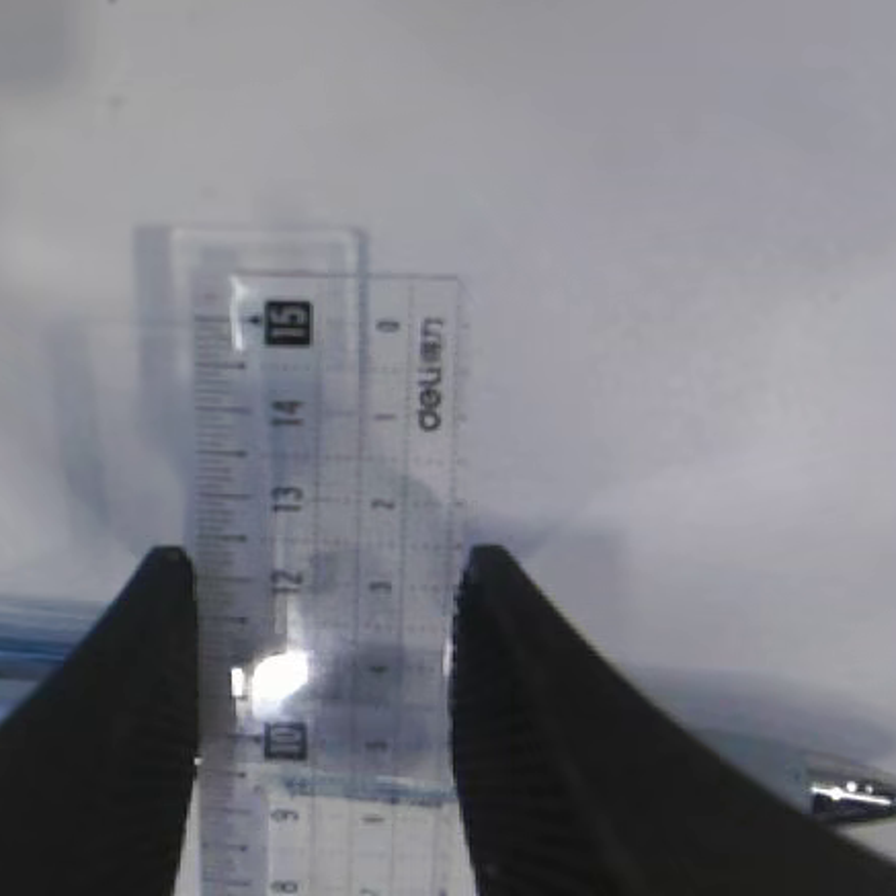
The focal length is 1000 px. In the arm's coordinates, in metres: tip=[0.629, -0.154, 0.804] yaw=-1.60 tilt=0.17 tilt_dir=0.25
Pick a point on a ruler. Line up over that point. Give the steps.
Ruler: pixel (327, 527)
Spot straight below the gripper: (321, 556)
Gap right in the image ~ 0.000 m
Gap up in the image ~ 0.004 m
Image right, in the arm's axes = (cos(yaw), sin(yaw)) = (cos(-1.60), sin(-1.60)) = (-0.029, -1.000)
Image up, in the arm's axes = (-sin(yaw), cos(yaw)) = (1.000, -0.029)
Move = gap right * image right + gap up * image up = 0.000 * (-0.029, -1.000) + 0.004 * (1.000, -0.029) = (0.004, 0.000) m
New position = tip + move = (0.629, -0.154) + (0.004, 0.000) = (0.633, -0.154) m
Distance to move = sqrt(0.004**2 + 0.000**2) = 0.004 m
Lined up to begin with (within 0.02 m)? 0.004 < 0.02, so yes
